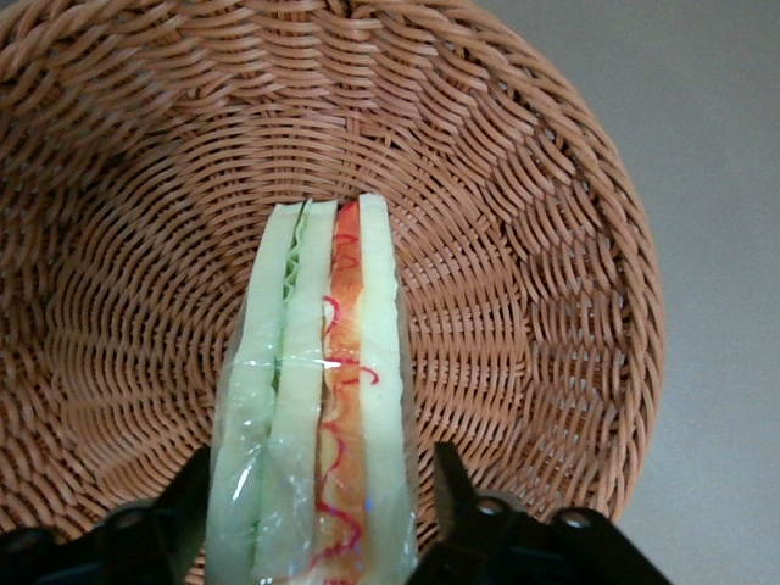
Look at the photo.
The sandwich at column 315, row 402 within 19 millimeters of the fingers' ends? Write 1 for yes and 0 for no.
0
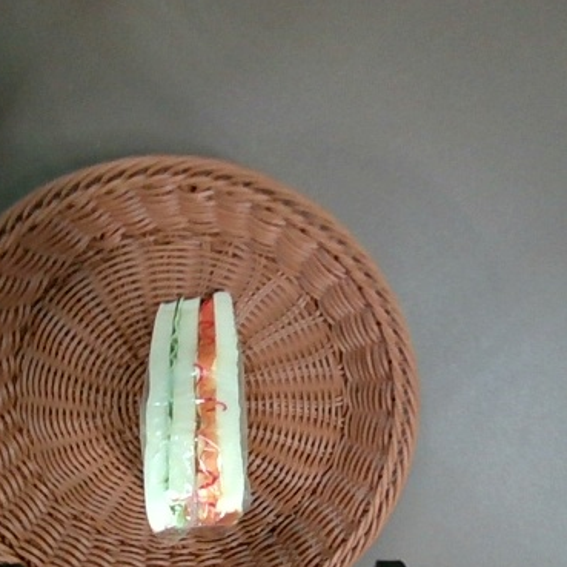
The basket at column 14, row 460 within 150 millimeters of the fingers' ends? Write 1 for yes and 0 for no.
0
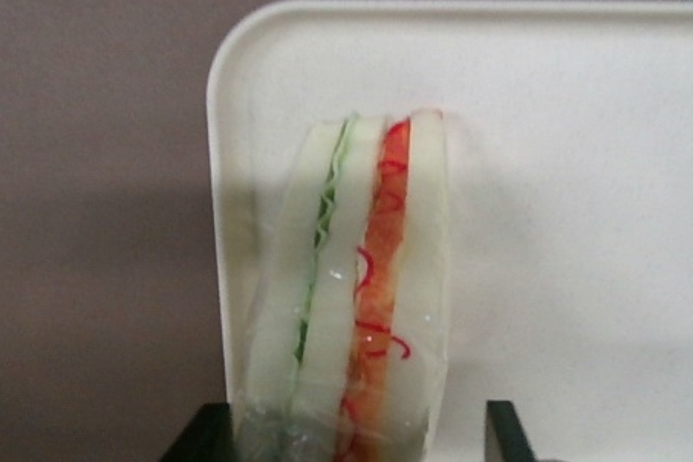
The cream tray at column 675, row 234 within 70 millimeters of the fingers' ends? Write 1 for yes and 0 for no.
0
